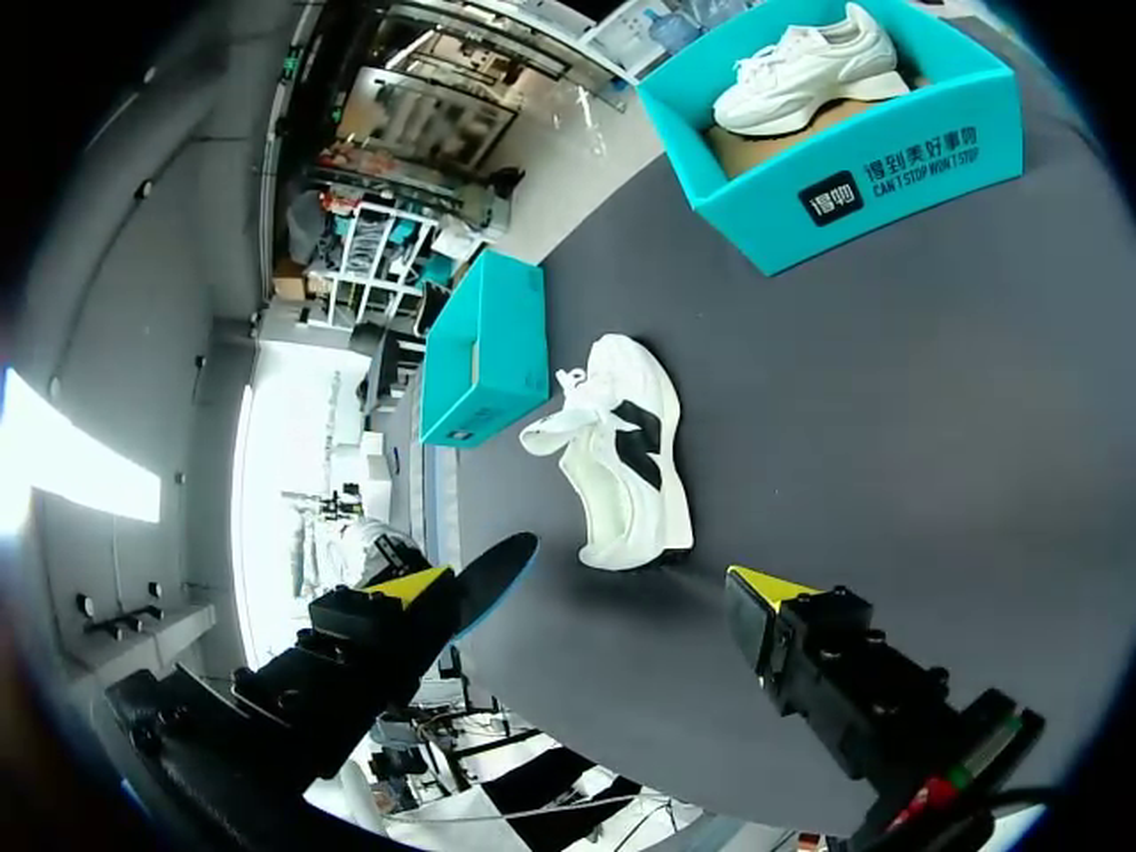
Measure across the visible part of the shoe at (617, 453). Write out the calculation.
Actual span ≈ 24.7 cm
Edges: (574, 369), (668, 554)
Span in pixels = √((668 - 574)² + (554 - 369)²) = 208 px
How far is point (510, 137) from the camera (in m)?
3.521
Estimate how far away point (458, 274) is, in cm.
351.3
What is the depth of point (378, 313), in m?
4.110
